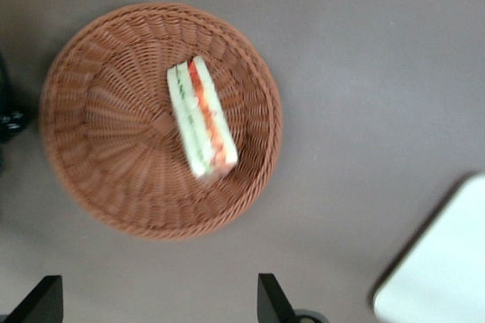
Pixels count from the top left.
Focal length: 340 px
Query: Any idea how wide the basket near (x=111, y=135) is? (Unit: inches) Tell me briefly.
Result: Width-wise, the basket near (x=111, y=135) comes in at 11.4 in.
Query: depth from camera for the basket near (x=111, y=135)
(Unit: inches) Tell me briefly.
Result: The distance between the lens and the basket near (x=111, y=135) is 17.7 in.
